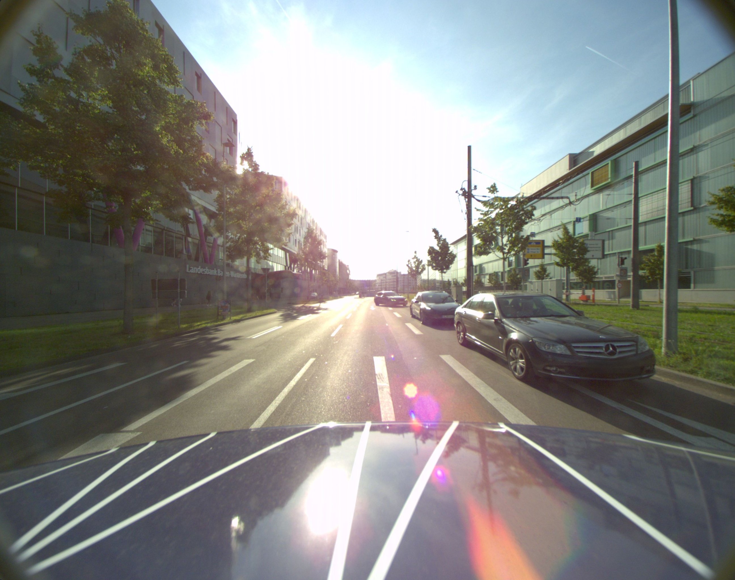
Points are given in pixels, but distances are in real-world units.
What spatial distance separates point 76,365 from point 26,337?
6.13 meters

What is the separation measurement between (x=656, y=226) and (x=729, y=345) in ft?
134

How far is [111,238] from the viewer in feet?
70.6

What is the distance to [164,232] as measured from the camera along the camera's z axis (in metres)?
26.7

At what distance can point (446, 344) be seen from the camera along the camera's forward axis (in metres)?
7.74

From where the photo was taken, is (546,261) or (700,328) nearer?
(700,328)

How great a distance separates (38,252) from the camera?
15.4 m

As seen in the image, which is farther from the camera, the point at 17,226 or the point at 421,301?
the point at 17,226

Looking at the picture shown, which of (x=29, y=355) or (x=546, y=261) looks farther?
(x=546, y=261)

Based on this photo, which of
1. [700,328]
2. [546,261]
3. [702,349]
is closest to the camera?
[702,349]

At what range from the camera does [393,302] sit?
24035mm

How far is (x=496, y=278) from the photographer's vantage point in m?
77.5

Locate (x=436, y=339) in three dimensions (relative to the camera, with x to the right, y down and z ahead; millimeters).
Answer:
(2242, 1536, 8516)

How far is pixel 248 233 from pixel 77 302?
12008 mm

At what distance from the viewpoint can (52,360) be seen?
6475 mm

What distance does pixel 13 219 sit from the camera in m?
15.7

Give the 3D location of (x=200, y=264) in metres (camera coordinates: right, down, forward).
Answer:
(-19.62, -3.26, 30.05)

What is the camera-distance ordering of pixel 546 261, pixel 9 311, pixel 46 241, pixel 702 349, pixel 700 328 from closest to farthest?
pixel 702 349 < pixel 700 328 < pixel 9 311 < pixel 46 241 < pixel 546 261

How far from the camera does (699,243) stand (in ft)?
97.6

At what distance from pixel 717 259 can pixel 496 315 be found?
42535 millimetres

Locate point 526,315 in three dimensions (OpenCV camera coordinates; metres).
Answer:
(3.46, 0.50, 5.68)

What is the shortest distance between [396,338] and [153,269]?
84.1 ft

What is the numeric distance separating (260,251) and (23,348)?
46.3ft
